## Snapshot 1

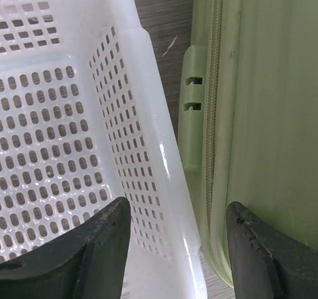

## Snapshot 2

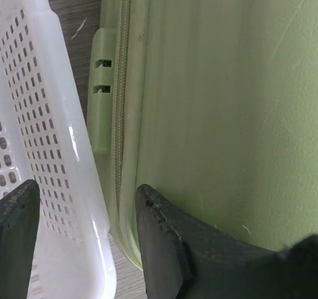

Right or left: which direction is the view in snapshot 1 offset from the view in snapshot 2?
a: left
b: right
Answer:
a
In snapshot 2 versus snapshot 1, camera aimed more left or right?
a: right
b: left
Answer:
a
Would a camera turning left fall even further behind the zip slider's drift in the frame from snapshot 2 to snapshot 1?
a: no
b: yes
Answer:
b
